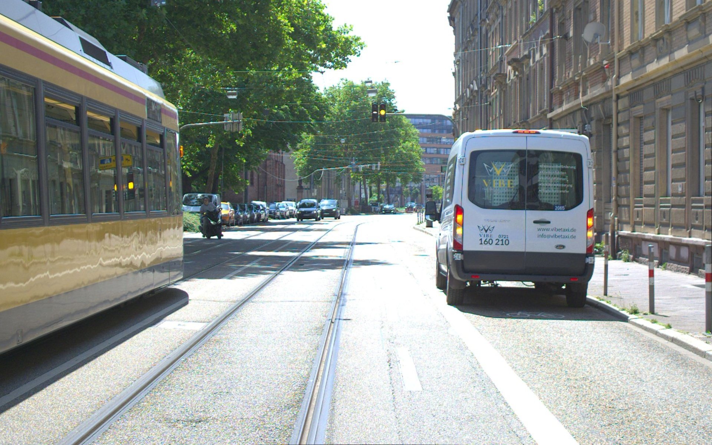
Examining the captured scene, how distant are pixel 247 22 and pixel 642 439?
35.4m

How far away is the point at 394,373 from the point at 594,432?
3.09 meters

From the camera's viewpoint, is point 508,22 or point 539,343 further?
point 508,22

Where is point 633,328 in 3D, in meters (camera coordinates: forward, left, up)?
(15.79, -3.48, -1.37)

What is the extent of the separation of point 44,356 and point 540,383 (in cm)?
475

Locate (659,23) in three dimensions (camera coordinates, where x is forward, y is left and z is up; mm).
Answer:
(28099, -6763, 4266)

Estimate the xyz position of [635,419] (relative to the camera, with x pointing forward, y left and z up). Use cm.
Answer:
(907, -202, -143)

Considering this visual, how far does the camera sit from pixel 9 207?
33.0 feet

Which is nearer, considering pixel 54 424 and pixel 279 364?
pixel 54 424

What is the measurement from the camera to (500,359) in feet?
40.3

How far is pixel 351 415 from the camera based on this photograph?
9098 mm

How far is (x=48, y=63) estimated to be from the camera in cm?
1130

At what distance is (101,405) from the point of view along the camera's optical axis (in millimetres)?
9439

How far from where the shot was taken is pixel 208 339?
13.9m

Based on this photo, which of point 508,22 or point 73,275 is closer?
point 73,275

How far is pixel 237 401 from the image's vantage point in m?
9.81

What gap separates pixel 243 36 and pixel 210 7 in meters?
6.09

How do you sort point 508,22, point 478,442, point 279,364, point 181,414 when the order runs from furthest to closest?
1. point 508,22
2. point 279,364
3. point 181,414
4. point 478,442

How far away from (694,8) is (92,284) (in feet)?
53.1

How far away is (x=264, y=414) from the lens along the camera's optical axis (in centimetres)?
925

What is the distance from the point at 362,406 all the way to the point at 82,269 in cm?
416

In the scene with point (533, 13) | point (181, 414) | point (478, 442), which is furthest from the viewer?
point (533, 13)

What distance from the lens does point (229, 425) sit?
874cm
